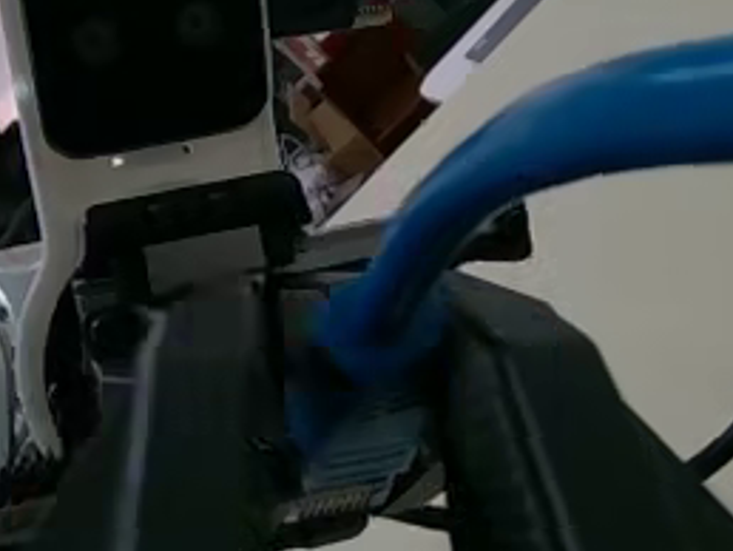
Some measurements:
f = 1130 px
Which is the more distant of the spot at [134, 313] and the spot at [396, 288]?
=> The spot at [134, 313].
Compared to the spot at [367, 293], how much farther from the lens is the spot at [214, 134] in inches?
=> Approx. 4.4 in.
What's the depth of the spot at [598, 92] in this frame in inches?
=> Approx. 2.5 in.
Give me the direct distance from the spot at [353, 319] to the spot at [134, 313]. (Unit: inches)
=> Approx. 3.8 in.
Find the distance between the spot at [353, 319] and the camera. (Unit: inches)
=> Approx. 3.3 in.
